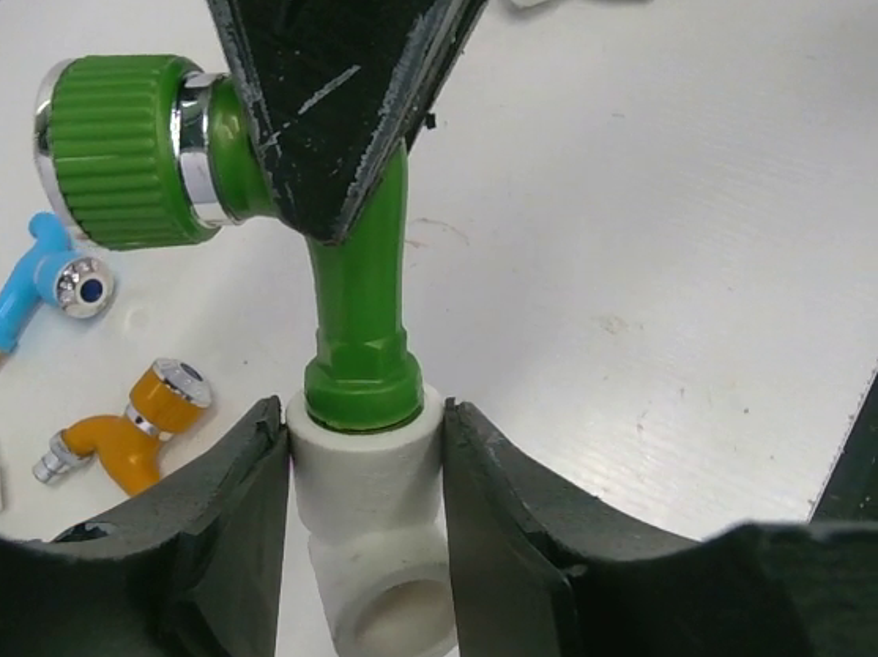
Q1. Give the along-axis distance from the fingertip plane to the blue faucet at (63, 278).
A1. Still 17.8 centimetres.

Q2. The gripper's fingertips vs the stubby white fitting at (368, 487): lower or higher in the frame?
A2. In the frame, the gripper's fingertips appear higher than the stubby white fitting at (368, 487).

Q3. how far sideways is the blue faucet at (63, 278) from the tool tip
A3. Maybe 18.4 centimetres left.

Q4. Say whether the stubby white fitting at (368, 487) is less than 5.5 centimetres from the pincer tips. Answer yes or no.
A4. Yes

